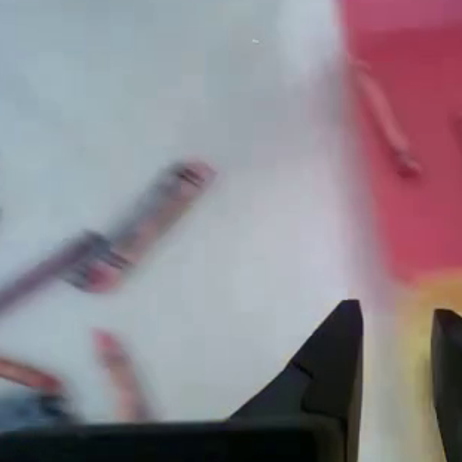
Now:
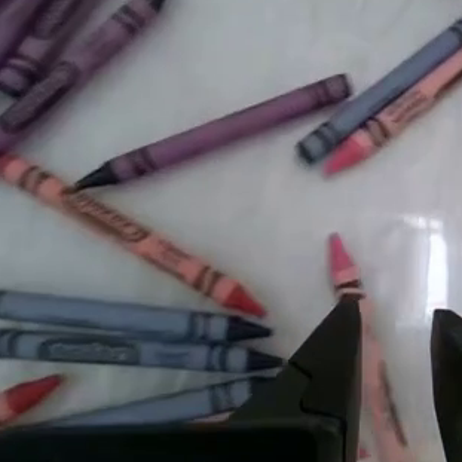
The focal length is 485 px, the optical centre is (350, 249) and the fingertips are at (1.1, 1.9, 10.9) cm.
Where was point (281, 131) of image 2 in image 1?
[61, 274]
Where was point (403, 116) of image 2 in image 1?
[136, 249]
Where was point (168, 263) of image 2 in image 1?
[0, 371]
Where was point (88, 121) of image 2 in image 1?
out of view
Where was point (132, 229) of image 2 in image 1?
out of view
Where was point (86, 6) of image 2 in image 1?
out of view
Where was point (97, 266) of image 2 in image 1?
out of view
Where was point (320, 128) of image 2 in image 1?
[77, 267]
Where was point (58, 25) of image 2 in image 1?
out of view
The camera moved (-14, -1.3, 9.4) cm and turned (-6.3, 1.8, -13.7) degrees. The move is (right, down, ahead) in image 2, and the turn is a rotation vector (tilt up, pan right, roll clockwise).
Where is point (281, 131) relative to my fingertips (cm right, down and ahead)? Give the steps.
In image 1: (61, 274)
Lens distortion: small
With the camera's turn undone = (61, 274) rotated by (6.3, -1.8, 13.7) degrees = (46, 148)
Parallax in x = 46 - 281 = -235 px
Pixels from centre = 46 - 350 = -304 px
Depth = (focal length * move right - pixels from centre * move ahead) / parallax = (485 * (-14) - (-304) * 9.4) / (-235) = (-6790 - (-2857.6)) / (-235) = -3932.4 / (-235) = 16.7 cm
Right of the camera = (x - centre x) * depth / focal length = (281 - 350) * 16.7 / 485 = -2.4 cm
Down from the camera = (y - centre y) * depth / focal length = (131 - 249) * 16.7 / 485 = -4.1 cm
From the fingertips = (right, down, depth) - fingertips = (-2.4, -4.1, 16.7) - (1.1, 1.9, 10.9) = (-3.5, -6.0, 5.8) cm
Would closing now pinch that exact spot? no
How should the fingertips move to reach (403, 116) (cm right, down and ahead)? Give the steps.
In image 1: (136, 249)
Lens distortion: small
With the camera's turn undone = (136, 249) rotated by (6.3, -1.8, 13.7) degrees = (128, 141)
Parallax in x = 128 - 403 = -275 px
Pixels from centre = 128 - 350 = -222 px
Depth = (focal length * move right - pixels from centre * move ahead) / parallax = (485 * (-14) - (-222) * 9.4) / (-275) = (-6790 - (-2086.8)) / (-275) = -4703.2 / (-275) = 17.1 cm
Right of the camera = (x - centre x) * depth / focal length = (403 - 350) * 17.1 / 485 = 1.9 cm
Down from the camera = (y - centre y) * depth / focal length = (116 - 249) * 17.1 / 485 = -4.7 cm
From the fingertips = (right, down, depth) - fingertips = (1.9, -4.7, 17.1) - (1.1, 1.9, 10.9) = (0.8, -6.6, 6.2) cm
Would closing now pinch that exact spot? no
